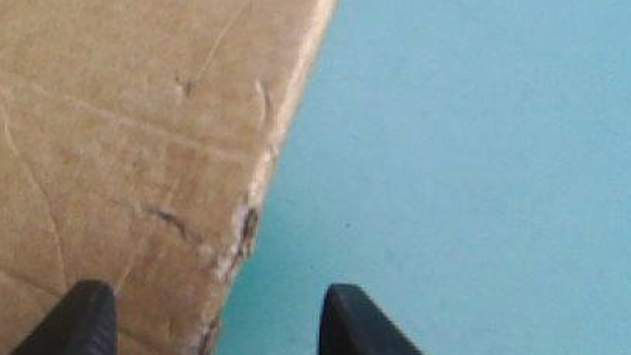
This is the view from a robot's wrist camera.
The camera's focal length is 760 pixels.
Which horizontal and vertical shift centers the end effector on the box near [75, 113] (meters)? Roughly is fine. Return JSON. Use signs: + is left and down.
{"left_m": 0.03, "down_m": -0.03}

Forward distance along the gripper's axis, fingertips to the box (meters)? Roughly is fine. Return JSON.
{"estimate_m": 0.03}

